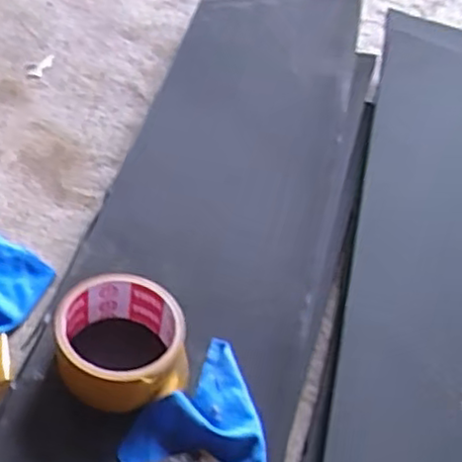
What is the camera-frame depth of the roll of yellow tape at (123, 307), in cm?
47.2
